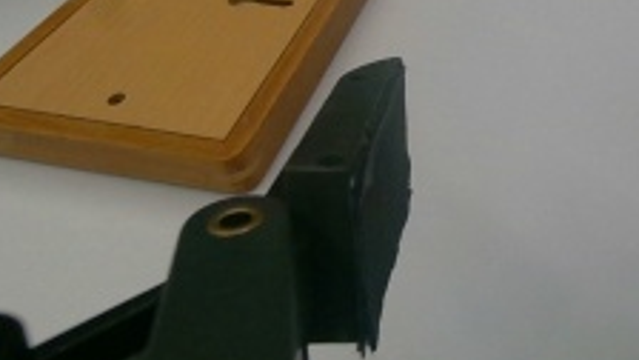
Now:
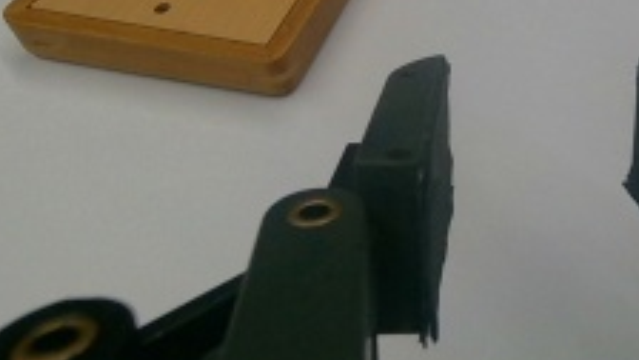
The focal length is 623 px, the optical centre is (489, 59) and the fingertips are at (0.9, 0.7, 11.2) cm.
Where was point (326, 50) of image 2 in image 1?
[292, 139]
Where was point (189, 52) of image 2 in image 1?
[141, 150]
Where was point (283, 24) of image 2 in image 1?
[244, 114]
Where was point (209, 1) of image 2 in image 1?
[167, 89]
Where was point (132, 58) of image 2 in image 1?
[83, 155]
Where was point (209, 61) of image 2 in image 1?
[163, 159]
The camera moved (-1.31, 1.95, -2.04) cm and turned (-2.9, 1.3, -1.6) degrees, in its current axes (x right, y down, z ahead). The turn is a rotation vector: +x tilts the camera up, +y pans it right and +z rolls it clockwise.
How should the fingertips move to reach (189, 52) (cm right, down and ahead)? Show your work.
Same point in image 1: (141, 150)
Lens distortion: small
Without the rotation = (141, 150) rotated by (2.9, -1.3, 1.6) degrees = (122, 109)
Parallax in x = 122 − 189 = -67 px
Pixels from centre = 122 − 489 = -367 px
Depth = (focal length × move right − pixels from centre × move ahead) / parallax = (623 × (-1.31) − (-367) × (-2.04)) / (-67) = (-816.13 − 748.68) / (-67) = -1564.81 / (-67) = 23.4 cm
Right of the camera = (x − centre x) × depth / focal length = (189 − 489) × 23.4 / 623 = -11.3 cm
Down from the camera = (y − centre y) × depth / focal length = (52 − 59) × 23.4 / 623 = -0.3 cm
From the fingertips = (right, down, depth) − fingertips = (-11.3, -0.3, 23.4) − (0.9, 0.7, 11.2) = (-12.2, -1.0, 12.2) cm
Is that point where the fingertips would close? no
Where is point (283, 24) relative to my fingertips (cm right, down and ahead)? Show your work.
Same point in image 1: (244, 114)
Lens distortion: small
Without the rotation = (244, 114) rotated by (2.9, -1.3, 1.6) degrees = (227, 76)
Parallax in x = 227 − 283 = -56 px
Pixels from centre = 227 − 489 = -262 px
Depth = (focal length × move right − pixels from centre × move ahead) / parallax = (623 × (-1.31) − (-262) × (-2.04)) / (-56) = (-816.13 − 534.48) / (-56) = -1350.61 / (-56) = 24.1 cm
Right of the camera = (x − centre x) × depth / focal length = (283 − 489) × 24.1 / 623 = -8.0 cm
Down from the camera = (y − centre y) × depth / focal length = (24 − 59) × 24.1 / 623 = -1.4 cm
From the fingertips = (right, down, depth) − fingertips = (-8.0, -1.4, 24.1) − (0.9, 0.7, 11.2) = (-8.9, -2.1, 12.9) cm
Is that point where the fingertips would close? no
